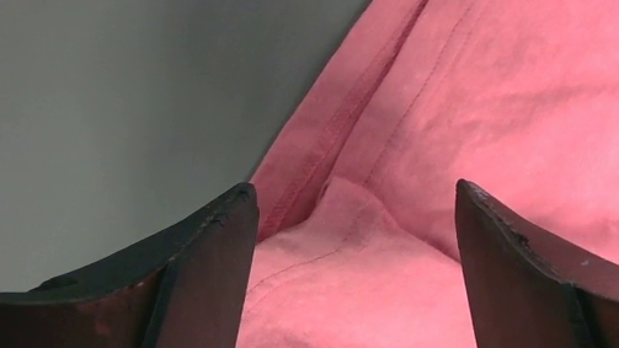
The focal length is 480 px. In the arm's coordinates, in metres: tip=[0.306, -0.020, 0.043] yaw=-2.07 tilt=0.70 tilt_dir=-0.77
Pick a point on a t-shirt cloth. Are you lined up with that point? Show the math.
T-shirt cloth: pixel (543, 54)
Spot straight below the gripper: (349, 187)
Gap right in the image ≈ 0.078 m
Gap up in the image ≈ 0.040 m
Image right, in the arm's axes = (cos(yaw), sin(yaw)) = (cos(-2.07), sin(-2.07)) = (-0.479, -0.878)
Image up, in the arm's axes = (-sin(yaw), cos(yaw)) = (0.878, -0.479)
Move = gap right · image right + gap up · image up = 0.078 · (-0.479, -0.878) + 0.040 · (0.878, -0.479) = (-0.002, -0.088) m
Target = tip + move = (0.306, -0.020) + (-0.002, -0.088) = (0.304, -0.108) m
Distance to move = √((-0.002)² + (-0.088)²) = 0.088 m
Lined up (within 0.02 m)? 0.088 ≥ 0.02, so no
